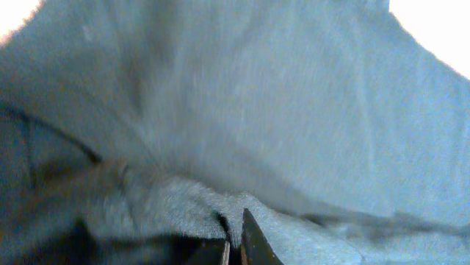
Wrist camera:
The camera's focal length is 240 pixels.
The gripper must shift which way to line up with the garment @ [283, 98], left or right?

right

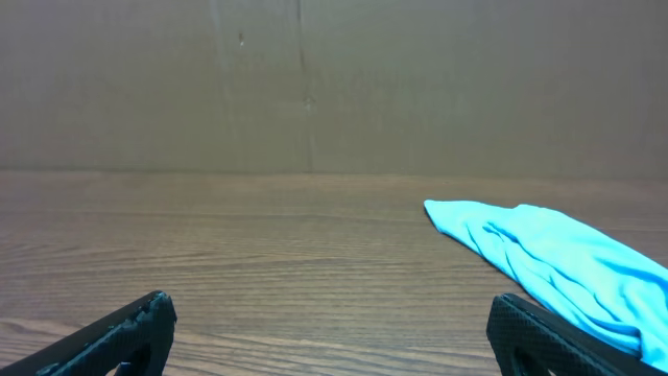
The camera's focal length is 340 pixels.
The gripper must shift which way to line up with the light blue garment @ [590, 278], left or right?

right

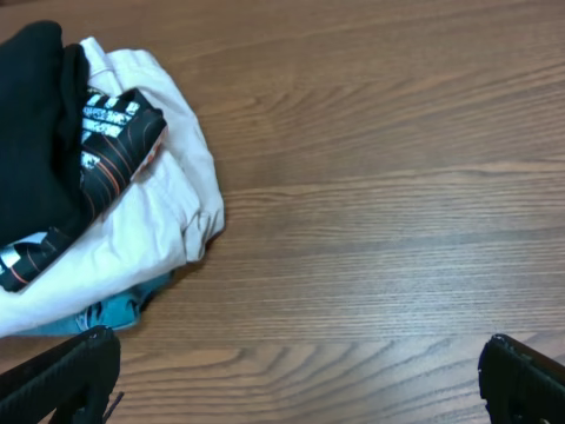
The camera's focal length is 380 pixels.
The gripper must shift which way to line up with the light blue garment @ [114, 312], left or right?

left

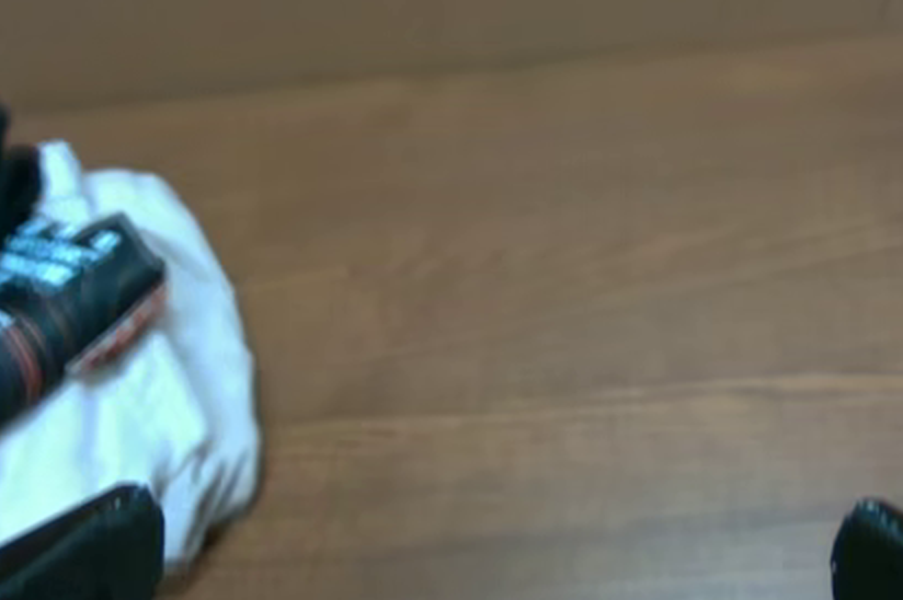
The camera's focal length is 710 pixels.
The gripper must shift which way to line up with the garment @ [147, 423], left or right?

left

